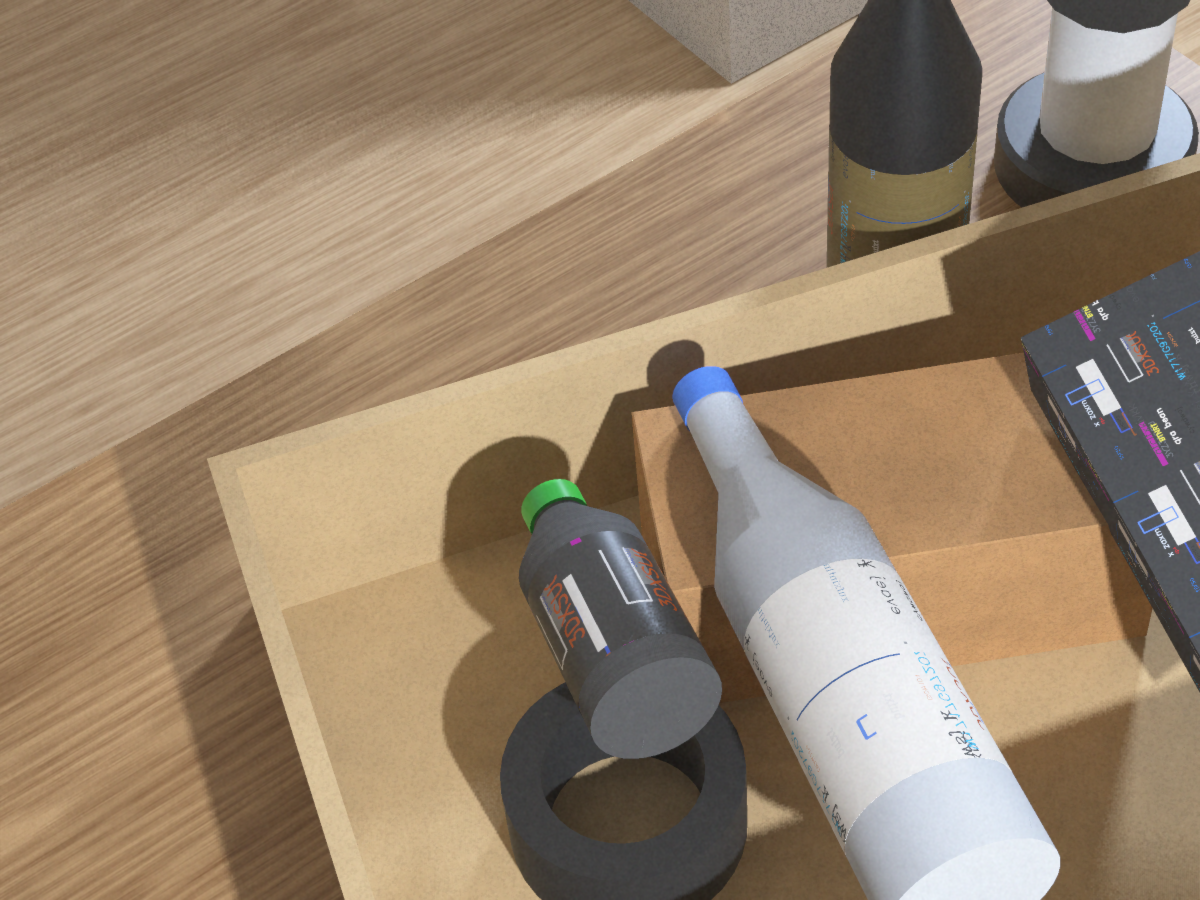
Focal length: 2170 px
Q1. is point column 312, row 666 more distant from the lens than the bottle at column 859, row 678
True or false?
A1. True.

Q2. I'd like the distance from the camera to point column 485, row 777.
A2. About 41.6 inches.

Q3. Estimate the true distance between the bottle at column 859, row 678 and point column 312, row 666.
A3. About 13.1 inches.

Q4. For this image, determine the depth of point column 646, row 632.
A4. About 36.9 inches.

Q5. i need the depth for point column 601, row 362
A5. About 42.4 inches.

